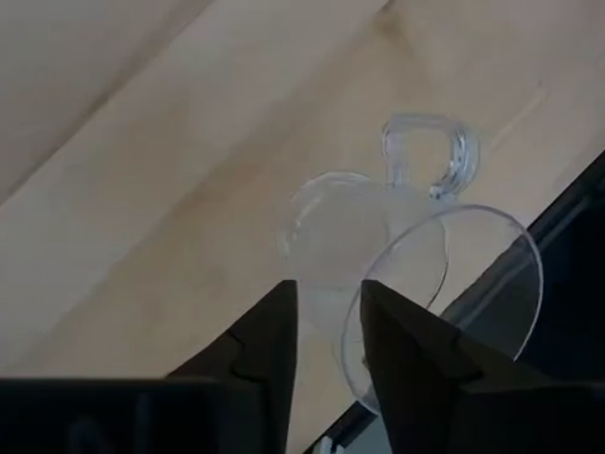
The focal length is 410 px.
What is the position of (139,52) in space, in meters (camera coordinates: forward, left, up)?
(0.159, 0.064, 0.069)

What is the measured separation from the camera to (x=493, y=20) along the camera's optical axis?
0.213 meters

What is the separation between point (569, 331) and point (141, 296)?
0.973 ft

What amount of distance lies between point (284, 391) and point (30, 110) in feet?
0.473

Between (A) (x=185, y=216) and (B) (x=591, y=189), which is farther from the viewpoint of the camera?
(B) (x=591, y=189)

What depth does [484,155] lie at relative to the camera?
0.780 ft

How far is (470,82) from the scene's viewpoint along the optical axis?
0.219 meters

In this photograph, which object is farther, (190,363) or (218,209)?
(218,209)

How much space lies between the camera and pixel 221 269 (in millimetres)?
197

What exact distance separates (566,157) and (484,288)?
98 mm

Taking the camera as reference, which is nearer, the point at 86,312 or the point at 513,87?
the point at 86,312

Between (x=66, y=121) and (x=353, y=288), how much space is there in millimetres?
153

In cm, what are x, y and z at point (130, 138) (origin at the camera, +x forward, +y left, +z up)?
(16.6, 7.1, 3.7)

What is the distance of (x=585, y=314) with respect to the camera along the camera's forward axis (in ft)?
0.985

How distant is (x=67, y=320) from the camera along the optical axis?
0.177 metres

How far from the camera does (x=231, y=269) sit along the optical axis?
0.199 metres

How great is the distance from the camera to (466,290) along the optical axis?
0.859 feet

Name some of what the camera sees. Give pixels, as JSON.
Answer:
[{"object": "clear cup", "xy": [391, 271]}]
